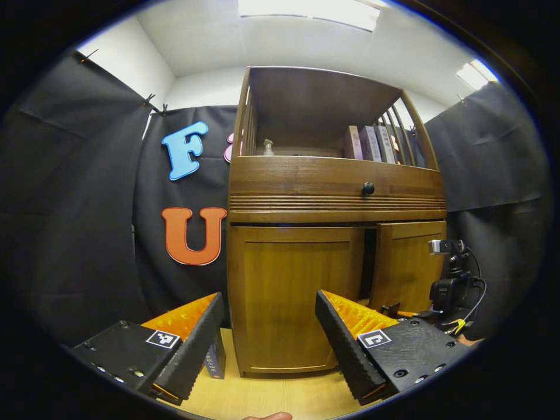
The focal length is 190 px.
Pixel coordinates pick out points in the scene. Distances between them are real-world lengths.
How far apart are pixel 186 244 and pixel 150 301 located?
0.419 metres

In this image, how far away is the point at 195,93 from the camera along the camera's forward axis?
1209mm

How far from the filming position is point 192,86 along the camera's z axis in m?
1.219

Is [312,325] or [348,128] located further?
[348,128]

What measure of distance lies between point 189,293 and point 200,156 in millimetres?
710

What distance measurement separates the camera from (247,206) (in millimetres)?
326

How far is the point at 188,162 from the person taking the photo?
2.454ft

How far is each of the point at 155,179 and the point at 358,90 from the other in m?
0.936

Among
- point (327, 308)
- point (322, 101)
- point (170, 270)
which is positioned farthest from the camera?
point (170, 270)

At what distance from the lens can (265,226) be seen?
1.071 ft

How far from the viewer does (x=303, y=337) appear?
1.044 feet

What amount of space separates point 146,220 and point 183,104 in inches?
47.74

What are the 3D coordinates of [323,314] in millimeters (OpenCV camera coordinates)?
(35, 92, 122)

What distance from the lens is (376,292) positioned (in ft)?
1.028

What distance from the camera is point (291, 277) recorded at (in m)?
0.324

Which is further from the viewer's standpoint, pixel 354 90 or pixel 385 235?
pixel 354 90

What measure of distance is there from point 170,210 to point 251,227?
571 millimetres

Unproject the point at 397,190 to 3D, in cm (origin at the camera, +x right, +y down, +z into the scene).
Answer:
(25.6, -4.9, 34.7)

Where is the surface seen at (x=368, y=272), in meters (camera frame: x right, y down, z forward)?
(0.188, 0.147, 0.341)

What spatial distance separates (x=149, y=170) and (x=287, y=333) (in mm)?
879

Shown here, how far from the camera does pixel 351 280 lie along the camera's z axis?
0.332 m

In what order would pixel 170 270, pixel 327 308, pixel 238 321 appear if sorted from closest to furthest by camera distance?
pixel 327 308 < pixel 238 321 < pixel 170 270

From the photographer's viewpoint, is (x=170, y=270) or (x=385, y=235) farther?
(x=170, y=270)
